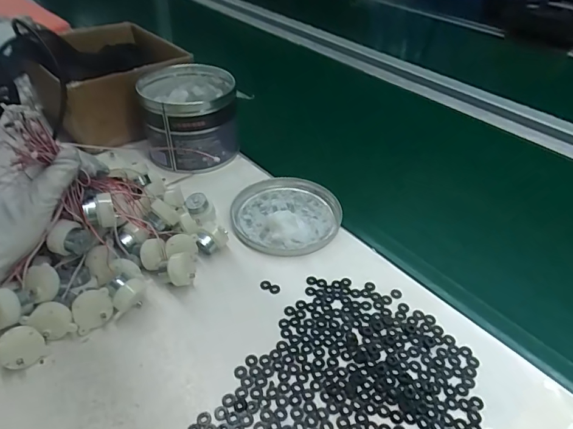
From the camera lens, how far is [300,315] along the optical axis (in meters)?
0.389

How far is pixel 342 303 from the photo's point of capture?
1.320ft

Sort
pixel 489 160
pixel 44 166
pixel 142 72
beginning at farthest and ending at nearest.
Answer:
1. pixel 489 160
2. pixel 142 72
3. pixel 44 166

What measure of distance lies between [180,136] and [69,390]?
30.5 centimetres

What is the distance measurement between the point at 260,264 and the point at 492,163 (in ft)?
2.741

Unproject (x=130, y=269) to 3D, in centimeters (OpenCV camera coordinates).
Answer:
(-14.9, 5.3, 39.4)

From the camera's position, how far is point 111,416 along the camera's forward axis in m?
0.314

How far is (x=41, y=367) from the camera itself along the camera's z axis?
0.344 m

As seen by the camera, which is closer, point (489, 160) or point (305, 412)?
point (305, 412)

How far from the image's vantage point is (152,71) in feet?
1.835

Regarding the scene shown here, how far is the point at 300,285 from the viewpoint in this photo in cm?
41.6

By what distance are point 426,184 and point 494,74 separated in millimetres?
408

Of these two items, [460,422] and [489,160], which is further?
[489,160]

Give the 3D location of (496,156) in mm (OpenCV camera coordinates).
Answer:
(518, -144, 1021)

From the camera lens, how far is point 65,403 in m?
0.319

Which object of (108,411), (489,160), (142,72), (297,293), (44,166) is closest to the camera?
(108,411)

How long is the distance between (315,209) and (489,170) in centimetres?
73.3

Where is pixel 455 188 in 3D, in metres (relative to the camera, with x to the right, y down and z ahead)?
(0.458, -0.070, 1.116)

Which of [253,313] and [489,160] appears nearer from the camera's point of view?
[253,313]

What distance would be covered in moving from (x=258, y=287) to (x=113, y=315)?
5.35 inches

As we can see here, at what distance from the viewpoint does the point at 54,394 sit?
0.326 m

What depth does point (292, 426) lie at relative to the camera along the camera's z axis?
1.026ft

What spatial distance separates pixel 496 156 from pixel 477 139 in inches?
2.45
